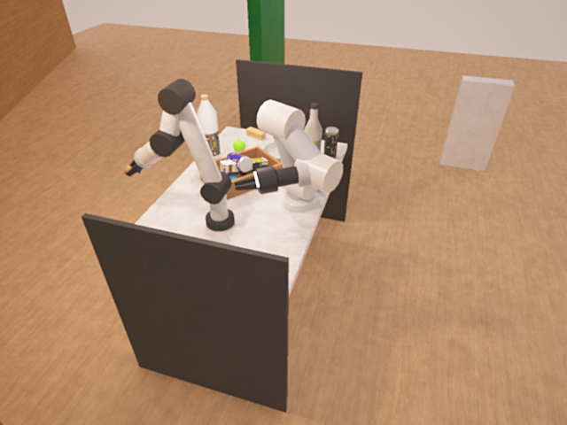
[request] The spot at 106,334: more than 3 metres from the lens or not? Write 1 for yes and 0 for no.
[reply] 0
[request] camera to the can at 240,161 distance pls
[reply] about 1.66 metres
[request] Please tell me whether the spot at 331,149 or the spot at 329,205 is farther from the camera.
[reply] the spot at 329,205
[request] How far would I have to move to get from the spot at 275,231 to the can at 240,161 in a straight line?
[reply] about 0.35 metres
